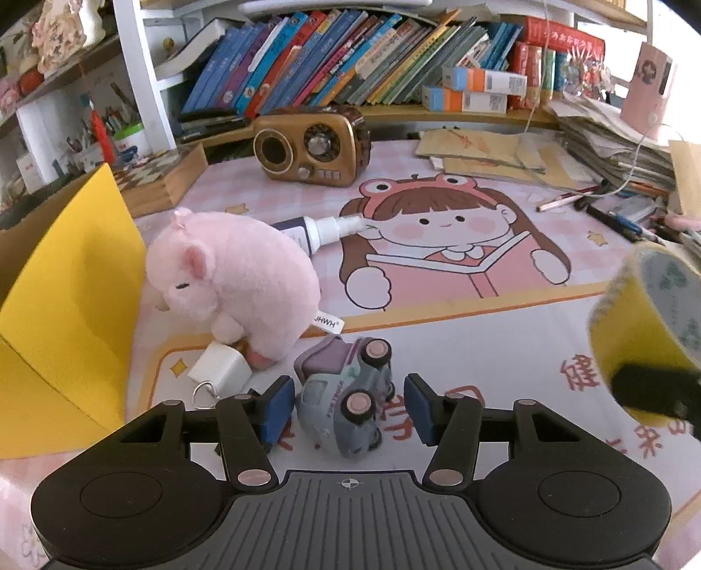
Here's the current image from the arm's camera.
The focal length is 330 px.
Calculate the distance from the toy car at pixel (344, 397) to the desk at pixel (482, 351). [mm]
108 millimetres
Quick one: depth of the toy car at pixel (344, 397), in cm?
13.0 centimetres
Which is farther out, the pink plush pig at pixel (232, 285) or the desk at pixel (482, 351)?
the desk
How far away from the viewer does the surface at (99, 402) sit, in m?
0.151 metres
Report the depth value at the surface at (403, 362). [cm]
19.6 centimetres
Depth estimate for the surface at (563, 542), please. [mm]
35 millimetres
